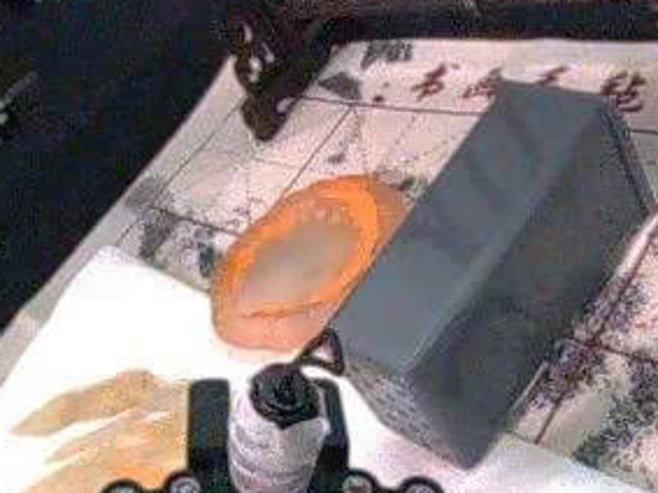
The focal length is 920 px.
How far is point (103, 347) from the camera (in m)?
0.469
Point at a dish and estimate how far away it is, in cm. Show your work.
Position in the image: (298, 249)
Opposite edges: (233, 345), (362, 175)
Apparent size = sqrt((362 - 233)**2 + (345 - 175)**2) = 213 px
Real size ~ 9.9 cm
Depth = focal length * real size / apparent size = 920 * 9.9 / 213 = 42.8 cm
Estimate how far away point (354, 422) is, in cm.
34.5
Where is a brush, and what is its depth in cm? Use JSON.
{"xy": [280, 429], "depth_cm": 13.2}
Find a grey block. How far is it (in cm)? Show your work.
Position in the image: (508, 256)
Opposite edges: (386, 424), (606, 101)
Apparent size = sqrt((606 - 386)**2 + (424 - 101)**2) = 391 px
Real size ~ 13.3 cm
Depth = focal length * real size / apparent size = 920 * 13.3 / 391 = 31.3 cm
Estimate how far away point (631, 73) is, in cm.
40.3
